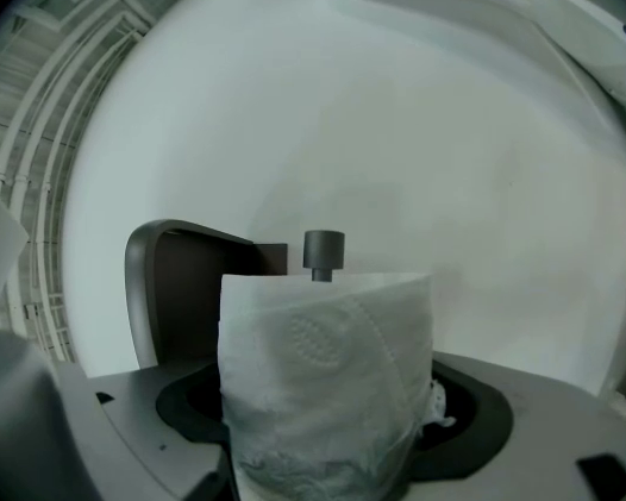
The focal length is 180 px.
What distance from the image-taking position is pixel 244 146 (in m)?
0.16

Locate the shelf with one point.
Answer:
(183, 288)

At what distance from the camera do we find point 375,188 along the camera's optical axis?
0.445ft

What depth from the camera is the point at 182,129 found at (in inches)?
7.58

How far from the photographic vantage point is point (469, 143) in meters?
0.12

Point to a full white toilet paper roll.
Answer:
(326, 388)

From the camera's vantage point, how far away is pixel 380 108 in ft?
0.45

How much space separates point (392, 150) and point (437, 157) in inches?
1.59

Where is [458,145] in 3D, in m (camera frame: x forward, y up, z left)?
(0.121, 0.097, -0.130)

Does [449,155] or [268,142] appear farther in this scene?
[268,142]

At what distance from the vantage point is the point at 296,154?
5.96 inches

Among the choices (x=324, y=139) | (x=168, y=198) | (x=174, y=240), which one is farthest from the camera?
(x=168, y=198)

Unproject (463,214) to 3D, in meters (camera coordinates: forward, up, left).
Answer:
(0.119, 0.031, -0.123)

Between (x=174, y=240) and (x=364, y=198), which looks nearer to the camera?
(x=174, y=240)

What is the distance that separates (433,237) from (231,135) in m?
0.22

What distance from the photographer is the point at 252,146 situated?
162mm

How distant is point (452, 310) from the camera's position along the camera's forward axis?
0.12 meters

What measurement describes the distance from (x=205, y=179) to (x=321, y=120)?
13.3 centimetres

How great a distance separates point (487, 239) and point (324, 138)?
16.7cm
